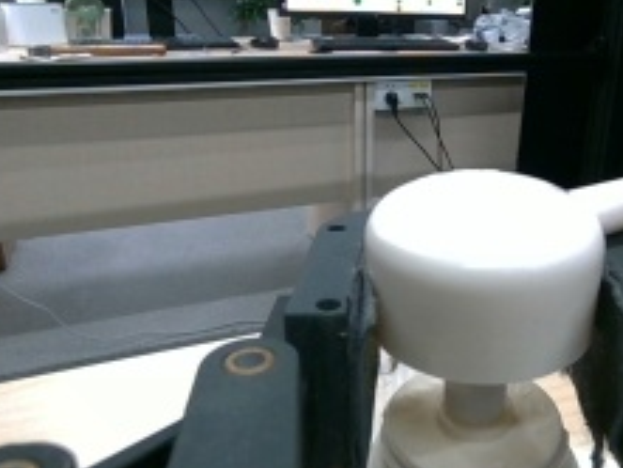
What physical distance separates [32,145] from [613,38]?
135.7 centimetres

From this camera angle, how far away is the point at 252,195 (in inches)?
68.82

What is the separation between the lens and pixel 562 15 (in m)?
1.293

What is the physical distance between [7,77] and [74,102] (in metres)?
0.516

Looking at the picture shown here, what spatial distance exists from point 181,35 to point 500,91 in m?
1.005

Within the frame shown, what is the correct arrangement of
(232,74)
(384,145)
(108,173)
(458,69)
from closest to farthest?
(232,74), (458,69), (108,173), (384,145)

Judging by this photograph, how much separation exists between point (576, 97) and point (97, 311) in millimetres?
1470

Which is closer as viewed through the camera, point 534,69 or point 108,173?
point 534,69

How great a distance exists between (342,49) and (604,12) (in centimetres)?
73.5

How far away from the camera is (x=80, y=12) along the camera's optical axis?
1798 mm

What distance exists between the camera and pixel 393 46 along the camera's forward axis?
1.770 m

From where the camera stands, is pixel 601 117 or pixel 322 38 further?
pixel 322 38

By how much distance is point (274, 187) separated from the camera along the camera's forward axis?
1758 mm

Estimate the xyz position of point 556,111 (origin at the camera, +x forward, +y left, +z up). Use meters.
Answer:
(1.390, -0.588, 0.296)

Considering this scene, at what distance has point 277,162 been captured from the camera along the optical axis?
1.729 m

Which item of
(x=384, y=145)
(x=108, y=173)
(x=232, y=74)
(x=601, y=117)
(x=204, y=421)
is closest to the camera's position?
(x=204, y=421)

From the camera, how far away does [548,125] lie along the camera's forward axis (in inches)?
55.28

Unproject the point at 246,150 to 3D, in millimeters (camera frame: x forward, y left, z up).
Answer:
(1694, 165, 224)

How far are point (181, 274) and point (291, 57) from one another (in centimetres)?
115.9

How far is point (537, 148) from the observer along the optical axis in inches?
56.33

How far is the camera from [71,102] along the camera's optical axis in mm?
1535

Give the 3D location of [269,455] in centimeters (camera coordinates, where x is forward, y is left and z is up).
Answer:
(5.9, 0.4, -2.1)

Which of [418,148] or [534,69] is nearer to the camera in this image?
[534,69]
